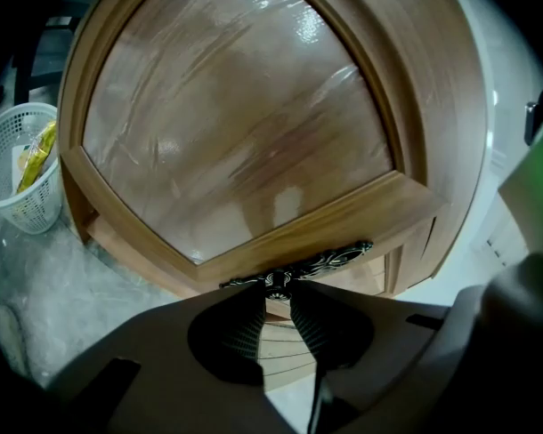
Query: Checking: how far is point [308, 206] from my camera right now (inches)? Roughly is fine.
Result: roughly 3 in
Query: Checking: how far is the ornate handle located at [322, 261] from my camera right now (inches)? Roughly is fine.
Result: roughly 4 in
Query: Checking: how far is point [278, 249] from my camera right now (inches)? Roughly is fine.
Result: roughly 4 in
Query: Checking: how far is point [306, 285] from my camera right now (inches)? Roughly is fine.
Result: roughly 3 in
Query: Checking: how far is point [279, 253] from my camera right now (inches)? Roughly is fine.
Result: roughly 4 in
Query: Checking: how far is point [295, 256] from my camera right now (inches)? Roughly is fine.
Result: roughly 4 in
